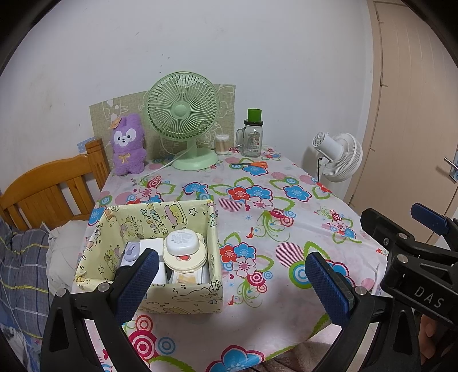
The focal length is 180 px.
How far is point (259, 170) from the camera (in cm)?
57.8
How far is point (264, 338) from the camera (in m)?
0.188
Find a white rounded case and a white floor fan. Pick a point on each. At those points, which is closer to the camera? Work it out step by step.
White rounded case: at (183, 243), depth ≈ 25.4 cm
White floor fan: at (338, 156), depth ≈ 76.6 cm
Depths: 25.4 < 76.6
Answer: white rounded case
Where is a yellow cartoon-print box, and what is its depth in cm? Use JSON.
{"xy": [183, 299], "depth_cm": 17.1}
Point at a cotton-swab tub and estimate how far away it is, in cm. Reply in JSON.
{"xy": [222, 144], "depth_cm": 67.1}
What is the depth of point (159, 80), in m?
0.366
